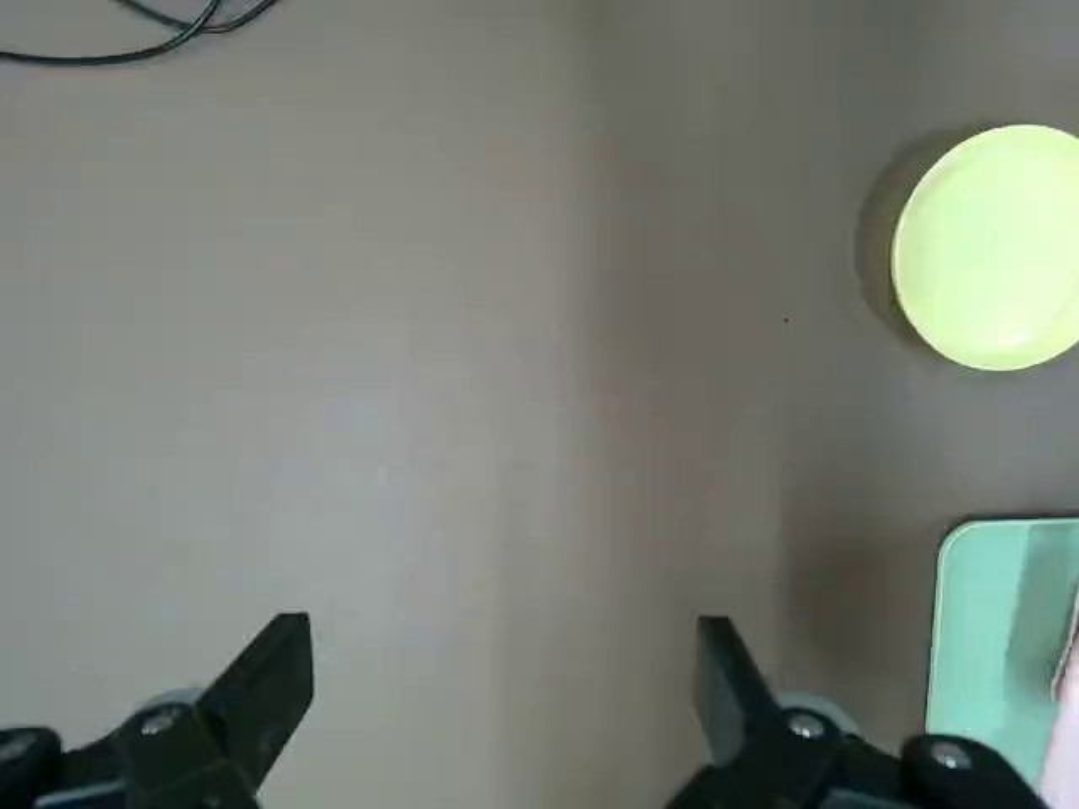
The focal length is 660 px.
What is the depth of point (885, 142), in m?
0.508
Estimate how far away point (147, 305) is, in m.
0.514
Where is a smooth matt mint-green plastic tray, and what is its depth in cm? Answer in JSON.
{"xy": [1005, 572], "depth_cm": 55.8}
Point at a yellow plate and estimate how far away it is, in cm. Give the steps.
Pixel: (987, 231)
Edges: (985, 132), (985, 368)
Apparent span = 368 - 132 = 236 px
Physical span ≈ 18.1 cm
Distance from the camera = focal length * physical span / apparent span = 660 * 18.1 / 236 = 50.6 cm
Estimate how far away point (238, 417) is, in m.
0.527
